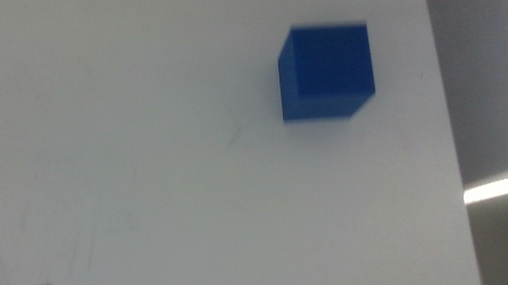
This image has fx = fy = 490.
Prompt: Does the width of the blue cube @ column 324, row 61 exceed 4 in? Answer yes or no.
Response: No.

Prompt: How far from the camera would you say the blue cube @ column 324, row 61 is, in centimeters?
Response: 31.0

